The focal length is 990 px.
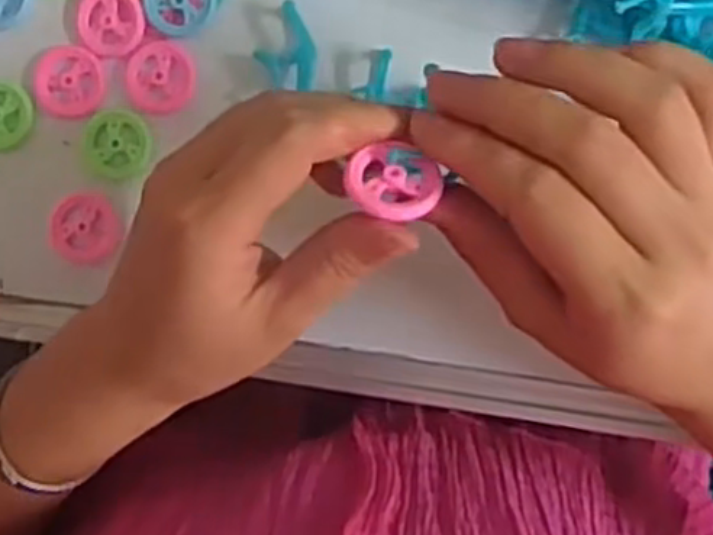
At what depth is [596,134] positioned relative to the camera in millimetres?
282

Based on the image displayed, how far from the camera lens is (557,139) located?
28.4 centimetres

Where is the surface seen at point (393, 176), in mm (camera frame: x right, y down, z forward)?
(11, -28, 304)

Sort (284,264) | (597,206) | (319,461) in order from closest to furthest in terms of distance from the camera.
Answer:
(597,206) < (284,264) < (319,461)

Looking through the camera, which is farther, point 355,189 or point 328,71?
point 328,71

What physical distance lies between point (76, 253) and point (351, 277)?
0.517 feet

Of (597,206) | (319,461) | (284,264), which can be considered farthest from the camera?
(319,461)

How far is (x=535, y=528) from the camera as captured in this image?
0.384 m

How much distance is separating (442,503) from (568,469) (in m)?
0.074

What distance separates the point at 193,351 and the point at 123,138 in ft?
0.392

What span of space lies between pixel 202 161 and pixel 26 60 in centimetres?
14.5

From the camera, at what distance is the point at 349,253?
1.009 feet

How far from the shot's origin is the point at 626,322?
29.2 centimetres

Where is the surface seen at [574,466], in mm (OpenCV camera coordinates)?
(92, 84, 434)

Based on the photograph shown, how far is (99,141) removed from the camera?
0.407m

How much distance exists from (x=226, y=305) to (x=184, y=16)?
0.143 m

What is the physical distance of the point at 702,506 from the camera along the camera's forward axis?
538mm

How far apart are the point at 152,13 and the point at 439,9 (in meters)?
0.118

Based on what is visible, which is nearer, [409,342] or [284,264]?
[284,264]

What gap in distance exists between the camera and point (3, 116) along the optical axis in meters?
0.405

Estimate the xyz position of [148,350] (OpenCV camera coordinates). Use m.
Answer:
(-0.069, 0.027, 0.327)

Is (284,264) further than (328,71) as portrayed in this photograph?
No

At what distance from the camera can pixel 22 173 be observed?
1.352 feet
